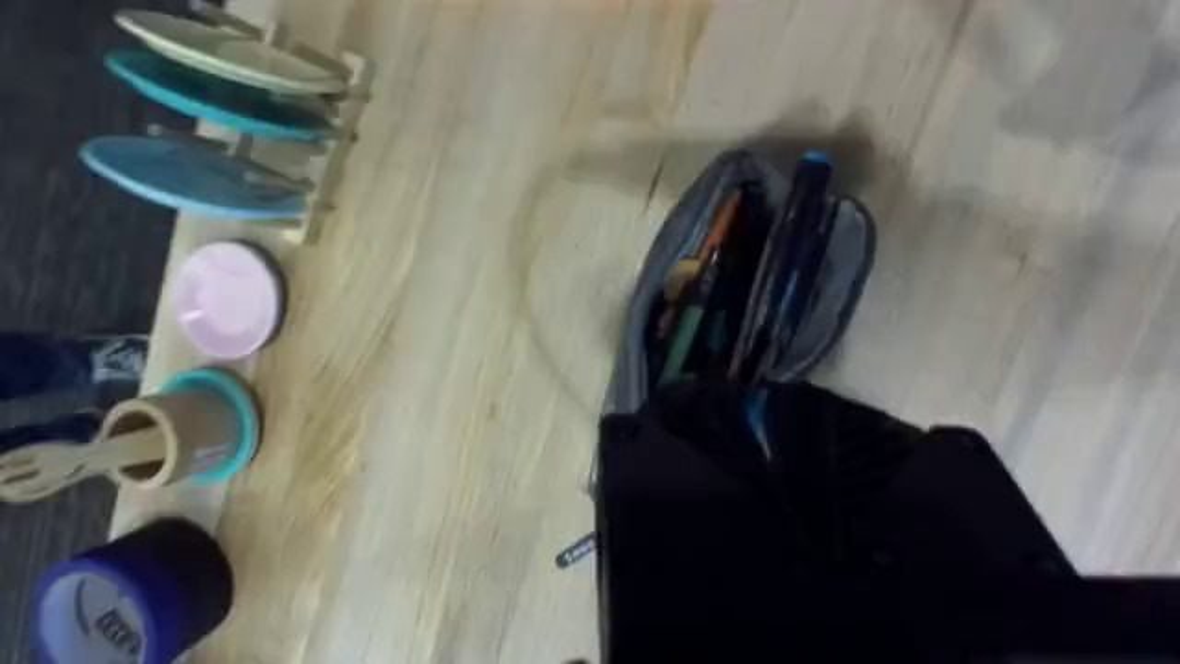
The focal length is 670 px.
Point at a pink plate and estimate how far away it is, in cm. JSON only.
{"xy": [227, 292], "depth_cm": 45.9}
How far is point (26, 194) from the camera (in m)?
1.410
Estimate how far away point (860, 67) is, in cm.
37.8
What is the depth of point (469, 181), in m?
0.429
